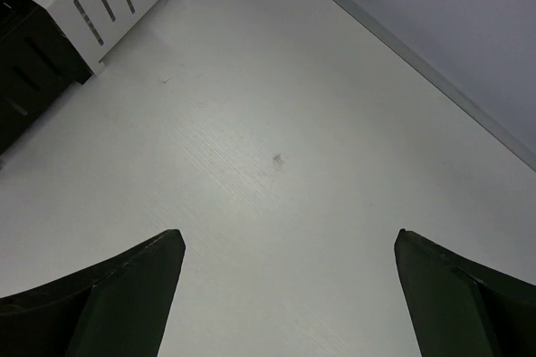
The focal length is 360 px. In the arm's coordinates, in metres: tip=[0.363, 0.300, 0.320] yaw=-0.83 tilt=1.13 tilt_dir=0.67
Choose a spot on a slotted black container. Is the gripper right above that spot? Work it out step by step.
Slotted black container: at (41, 62)
Spot straight below the gripper: (257, 270)
Gap right in the picture ≈ -0.254 m
Gap up in the picture ≈ 0.225 m
Picture right, in the arm's axes = (cos(yaw), sin(yaw)) = (cos(-0.83), sin(-0.83)) = (0.675, -0.738)
Picture up, in the arm's axes = (-sin(yaw), cos(yaw)) = (0.738, 0.675)
Move = gap right × picture right + gap up × picture up = -0.254 × (0.675, -0.738) + 0.225 × (0.738, 0.675) = (-0.005, 0.339) m
New position = tip + move = (0.363, 0.300) + (-0.005, 0.339) = (0.358, 0.639) m
Distance to move = √((-0.005)² + 0.339²) = 0.339 m
Lined up (within 0.02 m)? 0.339 ≥ 0.02, so no
